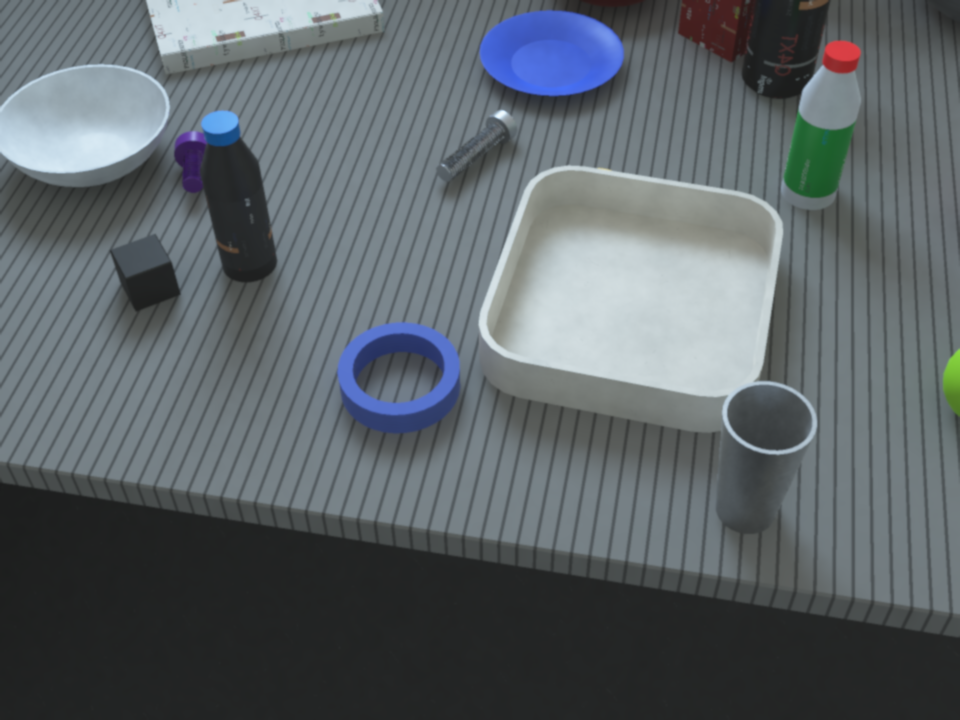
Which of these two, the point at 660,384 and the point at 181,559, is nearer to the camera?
the point at 660,384

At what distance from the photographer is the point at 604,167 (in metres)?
1.218

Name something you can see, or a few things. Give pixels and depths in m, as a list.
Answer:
- tray [631, 296]: 1.097 m
- plate [551, 53]: 1.337 m

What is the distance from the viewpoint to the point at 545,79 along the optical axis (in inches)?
51.45

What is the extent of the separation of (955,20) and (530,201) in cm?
57.7

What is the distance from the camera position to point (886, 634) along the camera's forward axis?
5.875 ft

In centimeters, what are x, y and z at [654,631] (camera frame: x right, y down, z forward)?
(25.4, 39.5, 179.8)

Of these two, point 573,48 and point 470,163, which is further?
point 573,48

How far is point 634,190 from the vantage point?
3.762 feet

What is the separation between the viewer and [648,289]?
43.41 inches

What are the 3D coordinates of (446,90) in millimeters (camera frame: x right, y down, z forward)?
(-35, -284, 1303)

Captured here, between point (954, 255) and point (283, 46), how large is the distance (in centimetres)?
72.7

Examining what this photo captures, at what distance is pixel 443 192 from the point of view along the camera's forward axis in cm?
119.6

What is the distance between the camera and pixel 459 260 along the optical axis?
1.134 meters

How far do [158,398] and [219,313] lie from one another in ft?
0.341

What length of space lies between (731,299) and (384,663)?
0.909 meters

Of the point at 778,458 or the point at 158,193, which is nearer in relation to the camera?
the point at 778,458

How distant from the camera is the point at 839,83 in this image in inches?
42.39
